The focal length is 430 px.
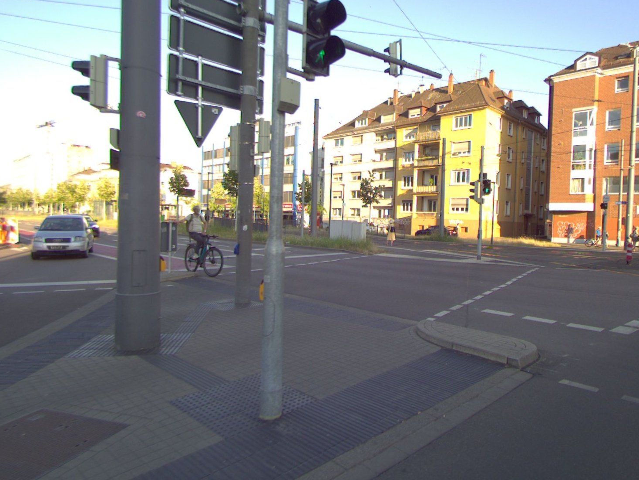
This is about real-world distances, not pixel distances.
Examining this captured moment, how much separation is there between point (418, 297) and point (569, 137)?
42597mm

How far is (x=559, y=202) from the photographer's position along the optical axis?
141 ft

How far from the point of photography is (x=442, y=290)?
9370 mm

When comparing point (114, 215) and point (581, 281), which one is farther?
point (114, 215)

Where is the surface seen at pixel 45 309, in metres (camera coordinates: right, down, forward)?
(-4.48, 1.09, 7.47)

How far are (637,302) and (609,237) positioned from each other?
118 ft

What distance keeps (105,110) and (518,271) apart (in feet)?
38.4

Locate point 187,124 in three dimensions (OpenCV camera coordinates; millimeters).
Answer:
(-2198, -1860, 7361)

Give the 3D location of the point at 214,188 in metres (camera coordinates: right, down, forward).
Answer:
(-14.99, -7.14, 63.34)

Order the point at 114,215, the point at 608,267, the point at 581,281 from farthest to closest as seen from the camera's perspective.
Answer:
1. the point at 114,215
2. the point at 608,267
3. the point at 581,281

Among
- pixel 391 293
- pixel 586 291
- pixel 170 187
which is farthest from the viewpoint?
pixel 170 187

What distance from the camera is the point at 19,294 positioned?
8812mm

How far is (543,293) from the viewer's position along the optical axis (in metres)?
9.03

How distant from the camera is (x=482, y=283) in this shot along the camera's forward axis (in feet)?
34.4

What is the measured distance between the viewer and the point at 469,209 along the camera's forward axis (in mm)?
50334

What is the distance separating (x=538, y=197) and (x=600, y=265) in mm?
48383

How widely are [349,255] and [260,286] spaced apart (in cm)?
806

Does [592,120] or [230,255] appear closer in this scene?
[230,255]

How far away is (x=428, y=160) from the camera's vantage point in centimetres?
5453

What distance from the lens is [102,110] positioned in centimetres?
512

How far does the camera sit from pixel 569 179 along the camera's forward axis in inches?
1664

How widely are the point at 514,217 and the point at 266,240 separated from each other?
4073cm

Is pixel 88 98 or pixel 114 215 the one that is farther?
pixel 114 215
